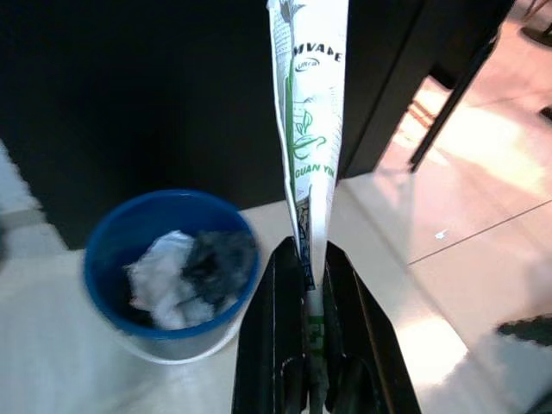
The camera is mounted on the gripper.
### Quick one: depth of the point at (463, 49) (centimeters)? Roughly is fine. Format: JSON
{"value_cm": 93}

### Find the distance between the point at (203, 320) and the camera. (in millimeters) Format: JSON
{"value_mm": 708}

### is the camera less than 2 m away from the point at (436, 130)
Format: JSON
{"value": true}

